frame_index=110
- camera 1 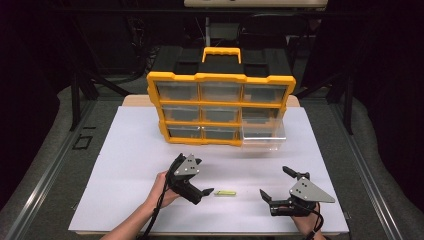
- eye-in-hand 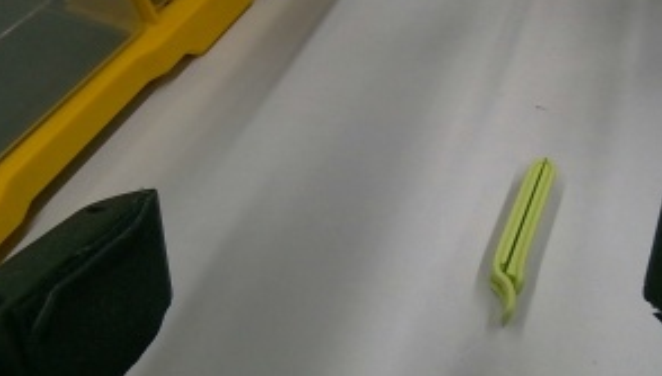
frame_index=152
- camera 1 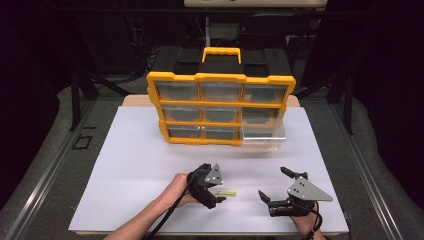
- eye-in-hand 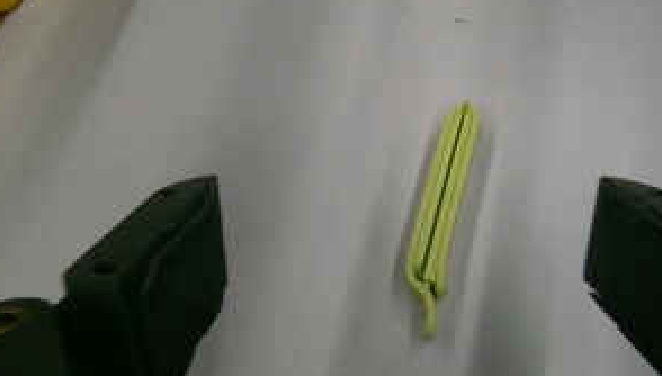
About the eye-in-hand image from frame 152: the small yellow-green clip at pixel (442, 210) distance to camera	13.6 centimetres
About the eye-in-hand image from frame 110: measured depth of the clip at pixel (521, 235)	17.2 centimetres
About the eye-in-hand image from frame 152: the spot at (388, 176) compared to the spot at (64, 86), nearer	The spot at (388, 176)
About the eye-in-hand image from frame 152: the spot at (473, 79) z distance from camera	15.7 centimetres
